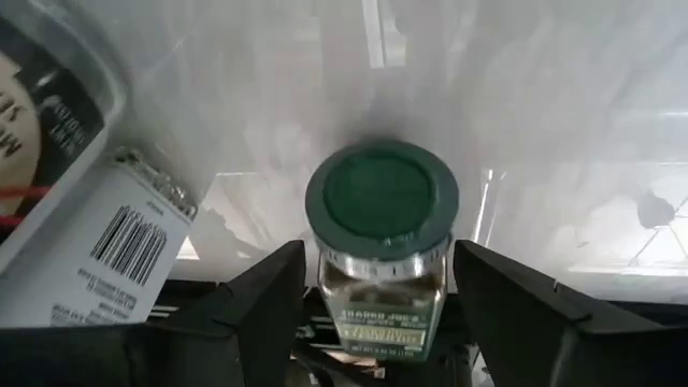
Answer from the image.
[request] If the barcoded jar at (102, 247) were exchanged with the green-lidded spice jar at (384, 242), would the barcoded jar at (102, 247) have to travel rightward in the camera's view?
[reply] Yes.
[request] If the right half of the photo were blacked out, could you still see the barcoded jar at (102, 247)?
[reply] Yes.
